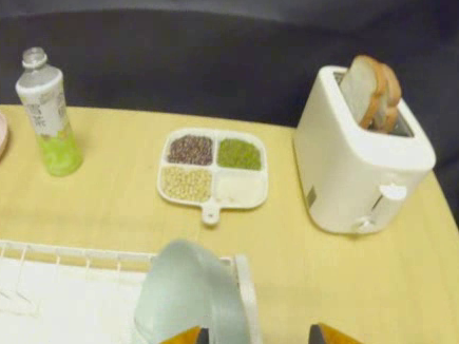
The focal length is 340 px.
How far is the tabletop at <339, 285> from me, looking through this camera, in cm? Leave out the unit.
44.7
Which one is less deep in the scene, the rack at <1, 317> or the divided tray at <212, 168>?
rack
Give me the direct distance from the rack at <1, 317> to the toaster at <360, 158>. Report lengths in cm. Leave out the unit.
49.2
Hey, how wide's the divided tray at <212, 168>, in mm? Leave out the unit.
172
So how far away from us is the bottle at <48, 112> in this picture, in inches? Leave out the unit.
14.3
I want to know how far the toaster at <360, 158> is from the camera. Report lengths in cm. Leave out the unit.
38.3
